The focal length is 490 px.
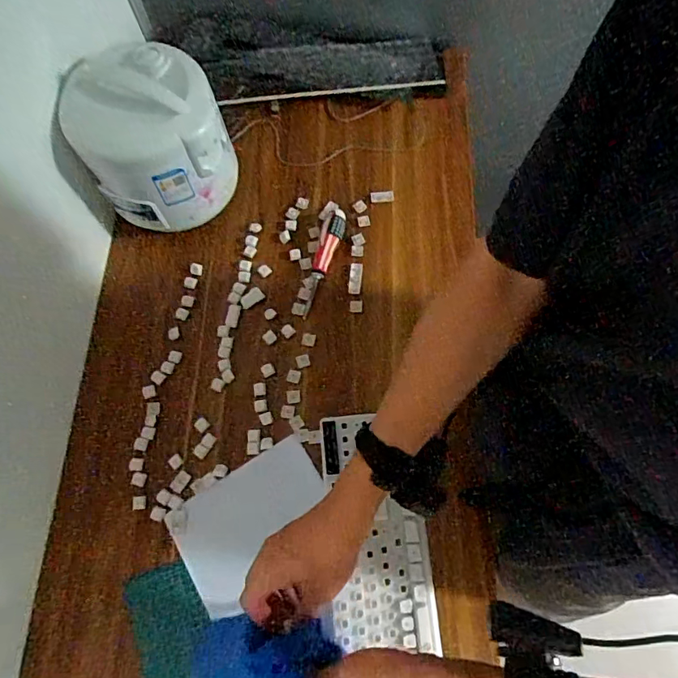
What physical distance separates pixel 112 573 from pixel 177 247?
495 mm

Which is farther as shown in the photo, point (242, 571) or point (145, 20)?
point (145, 20)

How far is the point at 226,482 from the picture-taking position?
0.69m

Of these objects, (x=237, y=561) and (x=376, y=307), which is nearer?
(x=237, y=561)

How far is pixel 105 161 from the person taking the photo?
0.67 metres

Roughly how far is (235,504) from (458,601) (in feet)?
1.04

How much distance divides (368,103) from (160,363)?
0.58 metres

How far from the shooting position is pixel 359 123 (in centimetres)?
90.6

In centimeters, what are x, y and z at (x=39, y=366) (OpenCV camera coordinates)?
(-55.8, 5.2, 92.1)

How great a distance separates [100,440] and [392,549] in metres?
0.44

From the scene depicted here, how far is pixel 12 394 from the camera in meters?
0.91

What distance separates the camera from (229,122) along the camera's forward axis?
0.90m

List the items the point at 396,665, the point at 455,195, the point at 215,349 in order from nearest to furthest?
the point at 396,665 → the point at 215,349 → the point at 455,195

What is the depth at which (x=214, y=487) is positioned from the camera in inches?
27.03

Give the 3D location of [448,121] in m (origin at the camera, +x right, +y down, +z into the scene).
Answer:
(0.195, -0.388, 0.882)

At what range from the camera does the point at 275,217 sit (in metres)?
0.83

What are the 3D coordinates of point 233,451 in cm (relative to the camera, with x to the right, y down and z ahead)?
(-15.0, 15.9, 70.1)

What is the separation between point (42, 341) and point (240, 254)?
16.70 inches

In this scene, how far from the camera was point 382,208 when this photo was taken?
2.722ft

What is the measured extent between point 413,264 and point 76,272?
0.61 meters

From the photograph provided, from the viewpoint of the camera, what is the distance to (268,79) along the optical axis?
922 millimetres

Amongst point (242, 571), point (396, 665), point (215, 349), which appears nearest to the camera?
point (396, 665)

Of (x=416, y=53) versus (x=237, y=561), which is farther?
(x=416, y=53)
